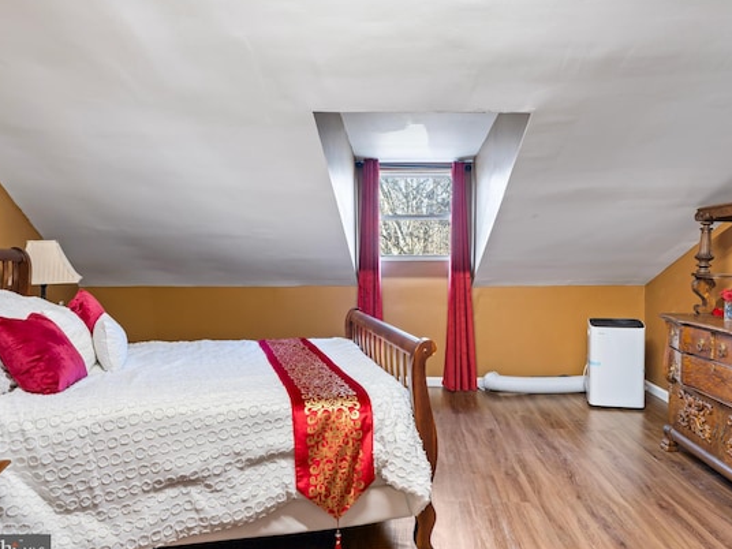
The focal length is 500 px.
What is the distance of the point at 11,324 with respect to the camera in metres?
1.96

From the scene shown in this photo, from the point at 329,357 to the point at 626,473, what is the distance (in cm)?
173

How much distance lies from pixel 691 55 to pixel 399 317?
299 cm

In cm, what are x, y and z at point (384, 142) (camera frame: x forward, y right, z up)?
(399, 15, 105)

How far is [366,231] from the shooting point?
4396 millimetres

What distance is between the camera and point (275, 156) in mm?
2980

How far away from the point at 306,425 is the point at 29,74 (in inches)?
84.3

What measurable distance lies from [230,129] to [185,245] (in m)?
1.44

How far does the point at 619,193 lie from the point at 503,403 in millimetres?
1858

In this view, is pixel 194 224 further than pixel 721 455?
Yes

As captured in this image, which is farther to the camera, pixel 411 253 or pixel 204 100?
pixel 411 253

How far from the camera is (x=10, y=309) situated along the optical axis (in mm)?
2283

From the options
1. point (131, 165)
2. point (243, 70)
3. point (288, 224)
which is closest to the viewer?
point (243, 70)

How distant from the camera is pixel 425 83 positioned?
7.82ft

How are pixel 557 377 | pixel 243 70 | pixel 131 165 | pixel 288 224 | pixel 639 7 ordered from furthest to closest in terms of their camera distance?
1. pixel 557 377
2. pixel 288 224
3. pixel 131 165
4. pixel 243 70
5. pixel 639 7

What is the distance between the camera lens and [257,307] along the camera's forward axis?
453 centimetres

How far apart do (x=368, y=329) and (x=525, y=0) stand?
1.76 meters

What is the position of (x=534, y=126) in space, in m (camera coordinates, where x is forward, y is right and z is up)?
(2.63, 0.90, 0.79)

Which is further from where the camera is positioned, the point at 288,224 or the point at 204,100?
the point at 288,224

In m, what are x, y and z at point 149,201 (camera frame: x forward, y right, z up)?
(3.43, -1.44, 0.49)

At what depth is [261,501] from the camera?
1837mm

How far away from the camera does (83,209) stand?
11.6 ft

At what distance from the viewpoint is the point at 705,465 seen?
8.93 feet
